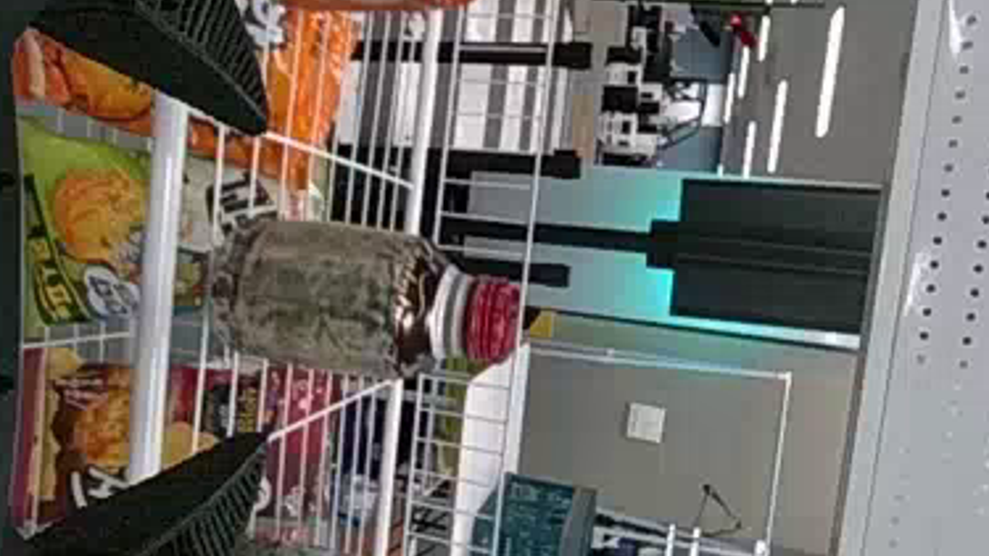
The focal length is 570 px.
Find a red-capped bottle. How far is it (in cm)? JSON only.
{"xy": [362, 299], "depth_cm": 22.5}
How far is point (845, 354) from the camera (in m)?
1.863
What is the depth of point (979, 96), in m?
0.364
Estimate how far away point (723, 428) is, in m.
1.934
